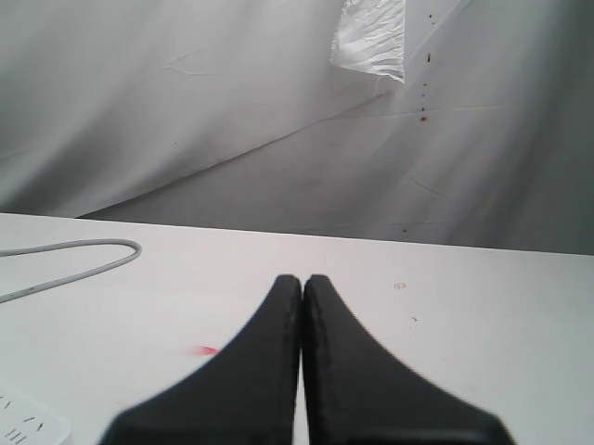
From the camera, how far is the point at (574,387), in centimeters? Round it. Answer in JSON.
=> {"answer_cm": 42}
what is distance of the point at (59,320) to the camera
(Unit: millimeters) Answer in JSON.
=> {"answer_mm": 503}
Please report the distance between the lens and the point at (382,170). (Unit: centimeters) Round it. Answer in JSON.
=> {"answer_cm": 96}
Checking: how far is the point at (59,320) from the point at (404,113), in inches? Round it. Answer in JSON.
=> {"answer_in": 27}
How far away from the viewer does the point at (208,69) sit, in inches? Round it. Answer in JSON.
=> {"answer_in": 36}
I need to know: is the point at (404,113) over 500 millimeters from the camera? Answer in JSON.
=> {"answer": true}
